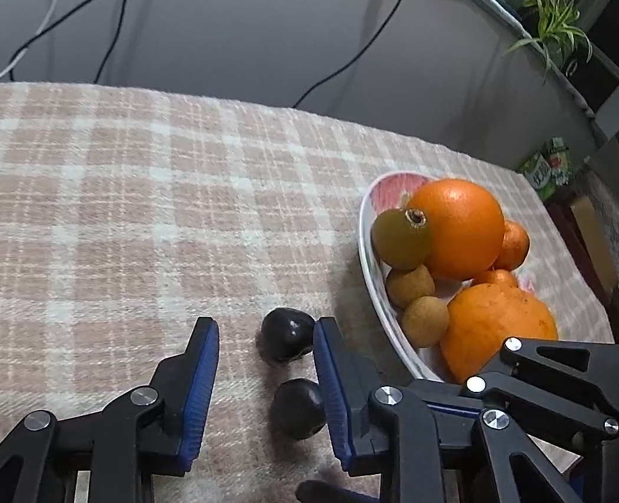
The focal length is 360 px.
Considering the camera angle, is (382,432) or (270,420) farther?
(270,420)

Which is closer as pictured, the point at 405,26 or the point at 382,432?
the point at 382,432

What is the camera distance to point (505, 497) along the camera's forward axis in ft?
0.159

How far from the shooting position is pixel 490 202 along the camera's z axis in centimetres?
20.6

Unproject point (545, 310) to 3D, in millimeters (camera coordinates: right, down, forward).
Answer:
(132, 34, 169)

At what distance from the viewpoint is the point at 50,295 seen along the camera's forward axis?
120 millimetres

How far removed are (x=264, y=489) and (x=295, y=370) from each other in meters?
0.057

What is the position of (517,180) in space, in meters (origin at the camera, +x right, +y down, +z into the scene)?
(0.327, -0.105, 0.491)

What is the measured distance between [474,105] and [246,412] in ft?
2.121

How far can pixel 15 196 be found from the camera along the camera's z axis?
0.425 ft

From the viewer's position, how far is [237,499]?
11.4 cm

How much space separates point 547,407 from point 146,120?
24.6 centimetres

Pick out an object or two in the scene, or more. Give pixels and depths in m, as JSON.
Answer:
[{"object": "dark fruits", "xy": [287, 335], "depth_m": 0.147}]

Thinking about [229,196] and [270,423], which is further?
[229,196]

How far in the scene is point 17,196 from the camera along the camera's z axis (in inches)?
5.13

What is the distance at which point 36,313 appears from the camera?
0.371 feet

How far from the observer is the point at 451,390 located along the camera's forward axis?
0.122 m

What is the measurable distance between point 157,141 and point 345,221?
0.419 feet
